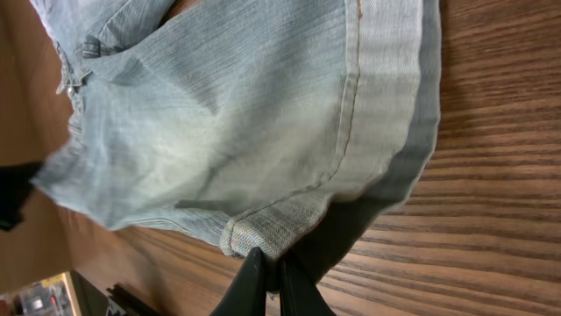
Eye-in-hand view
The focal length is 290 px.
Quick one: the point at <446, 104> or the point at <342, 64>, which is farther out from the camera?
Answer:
The point at <342, 64>
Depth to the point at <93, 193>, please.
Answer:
416 millimeters
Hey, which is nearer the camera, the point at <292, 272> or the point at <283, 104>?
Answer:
The point at <292, 272>
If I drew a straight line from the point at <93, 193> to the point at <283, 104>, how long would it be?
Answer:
376 millimeters
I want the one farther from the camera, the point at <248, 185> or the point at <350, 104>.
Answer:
The point at <248, 185>
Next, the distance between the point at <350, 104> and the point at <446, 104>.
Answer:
43 millimeters
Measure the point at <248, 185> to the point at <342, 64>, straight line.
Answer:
109 millimeters
